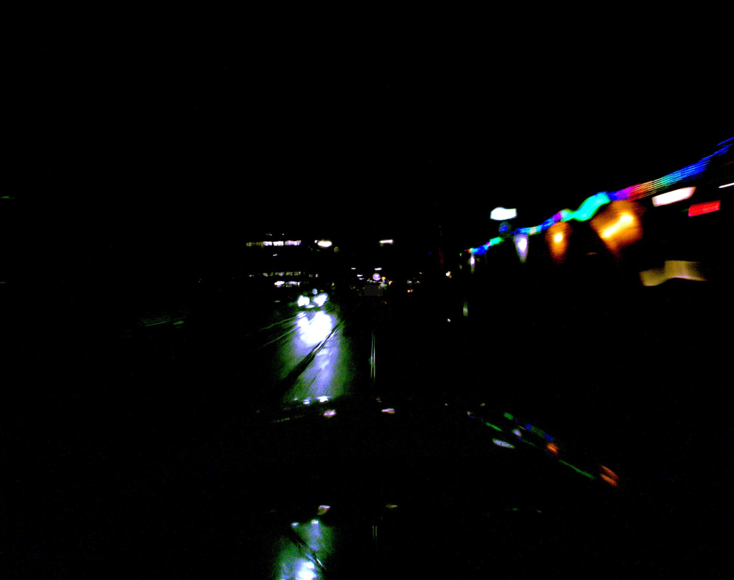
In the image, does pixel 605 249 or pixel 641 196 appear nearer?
pixel 641 196

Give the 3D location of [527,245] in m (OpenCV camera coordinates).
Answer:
(10.83, -2.95, 19.03)

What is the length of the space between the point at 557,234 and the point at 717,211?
9.80m

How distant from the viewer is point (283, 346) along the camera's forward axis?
7603 mm

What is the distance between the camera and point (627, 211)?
37.7 feet

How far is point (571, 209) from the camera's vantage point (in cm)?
1457

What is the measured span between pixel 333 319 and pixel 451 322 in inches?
210

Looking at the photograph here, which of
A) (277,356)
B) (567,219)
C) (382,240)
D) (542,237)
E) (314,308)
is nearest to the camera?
(277,356)

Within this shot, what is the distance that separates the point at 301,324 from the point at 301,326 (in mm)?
976

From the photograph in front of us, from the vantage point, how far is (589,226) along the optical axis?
45.5ft

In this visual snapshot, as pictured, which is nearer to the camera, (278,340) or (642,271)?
(278,340)

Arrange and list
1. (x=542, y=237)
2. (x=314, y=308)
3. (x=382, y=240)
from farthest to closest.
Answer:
1. (x=382, y=240)
2. (x=314, y=308)
3. (x=542, y=237)

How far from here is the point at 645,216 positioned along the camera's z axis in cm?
1079

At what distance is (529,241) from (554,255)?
2.73 m

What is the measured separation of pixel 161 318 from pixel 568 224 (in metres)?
19.9

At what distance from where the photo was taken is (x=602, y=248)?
1312 centimetres

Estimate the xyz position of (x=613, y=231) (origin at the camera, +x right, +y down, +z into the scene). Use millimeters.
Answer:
(10713, -2493, 12155)

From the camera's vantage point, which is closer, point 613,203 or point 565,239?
point 613,203

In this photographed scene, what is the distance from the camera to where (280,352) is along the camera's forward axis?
6.82 metres

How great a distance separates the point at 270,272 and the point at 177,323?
104 ft

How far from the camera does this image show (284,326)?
1199 cm

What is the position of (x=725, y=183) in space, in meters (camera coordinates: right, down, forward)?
(8.29, -2.43, 6.40)

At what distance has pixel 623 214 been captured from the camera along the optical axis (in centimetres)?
1164
